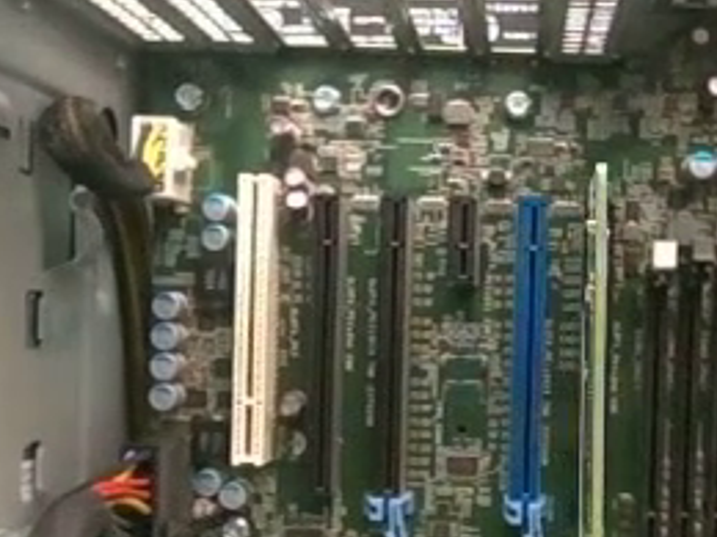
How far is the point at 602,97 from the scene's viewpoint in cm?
32.8

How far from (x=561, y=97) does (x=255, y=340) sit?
0.384ft

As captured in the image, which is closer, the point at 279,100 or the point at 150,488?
the point at 150,488

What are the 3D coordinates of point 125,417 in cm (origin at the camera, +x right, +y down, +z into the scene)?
(-6.9, 4.5, 34.2)

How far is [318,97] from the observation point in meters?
0.34

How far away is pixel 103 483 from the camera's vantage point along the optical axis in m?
0.30

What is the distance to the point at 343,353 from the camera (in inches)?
13.16

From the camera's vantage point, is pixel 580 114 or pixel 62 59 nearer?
pixel 62 59

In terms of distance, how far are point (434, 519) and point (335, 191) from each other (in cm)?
10.5

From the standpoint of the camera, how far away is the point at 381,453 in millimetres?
325

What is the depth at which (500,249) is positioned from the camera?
1.082ft

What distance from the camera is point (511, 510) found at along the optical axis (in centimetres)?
31.6

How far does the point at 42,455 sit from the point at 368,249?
109 millimetres

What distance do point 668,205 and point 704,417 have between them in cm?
6.6

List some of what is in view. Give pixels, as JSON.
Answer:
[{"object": "ram", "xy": [599, 428]}]

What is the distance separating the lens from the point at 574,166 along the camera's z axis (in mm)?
328

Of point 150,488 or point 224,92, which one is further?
point 224,92

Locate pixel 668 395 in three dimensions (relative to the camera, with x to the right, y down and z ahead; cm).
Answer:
(9.3, 3.8, 31.7)
